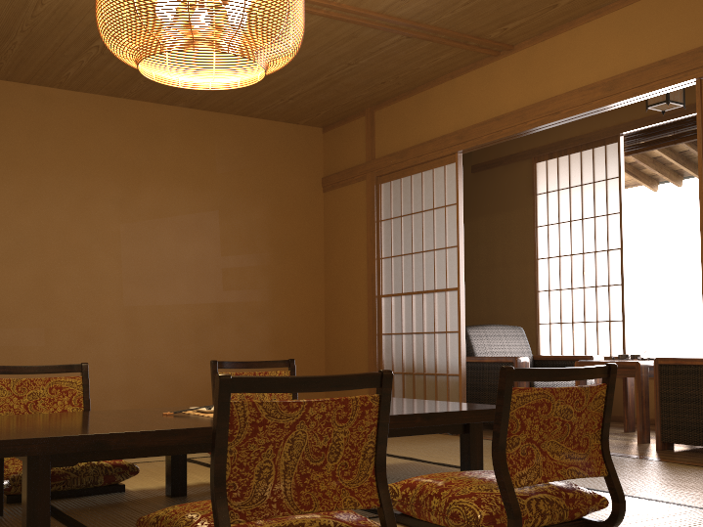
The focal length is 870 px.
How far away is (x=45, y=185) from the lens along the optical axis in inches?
247

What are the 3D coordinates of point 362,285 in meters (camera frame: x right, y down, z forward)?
(0.09, 0.18, 6.92)

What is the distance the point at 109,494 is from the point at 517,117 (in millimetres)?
3339

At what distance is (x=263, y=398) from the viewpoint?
4.67 meters

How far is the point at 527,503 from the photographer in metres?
2.66

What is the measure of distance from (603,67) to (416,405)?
240 cm

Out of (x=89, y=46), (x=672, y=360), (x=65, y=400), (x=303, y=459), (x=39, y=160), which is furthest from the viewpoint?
(x=39, y=160)

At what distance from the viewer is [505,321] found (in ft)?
26.1

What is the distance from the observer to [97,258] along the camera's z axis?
6.42 metres

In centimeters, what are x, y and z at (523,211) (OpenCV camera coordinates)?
(155, -47, 782)

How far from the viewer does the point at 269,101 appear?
673cm

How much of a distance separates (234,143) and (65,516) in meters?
4.38

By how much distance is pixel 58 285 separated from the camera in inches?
246

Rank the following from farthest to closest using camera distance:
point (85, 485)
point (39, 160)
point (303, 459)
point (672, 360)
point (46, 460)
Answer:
point (39, 160) → point (672, 360) → point (85, 485) → point (46, 460) → point (303, 459)

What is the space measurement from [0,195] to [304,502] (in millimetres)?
4719

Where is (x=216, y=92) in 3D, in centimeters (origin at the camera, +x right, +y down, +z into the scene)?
(-100, -126, 649)

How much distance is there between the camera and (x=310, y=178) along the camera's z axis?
7.45 meters

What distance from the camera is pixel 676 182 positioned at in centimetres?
838

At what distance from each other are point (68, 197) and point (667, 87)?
4140 mm

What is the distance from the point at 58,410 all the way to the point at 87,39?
2.44 m

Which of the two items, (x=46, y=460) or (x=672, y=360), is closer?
(x=46, y=460)

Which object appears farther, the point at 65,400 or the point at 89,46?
the point at 89,46

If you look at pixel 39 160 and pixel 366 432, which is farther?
pixel 39 160
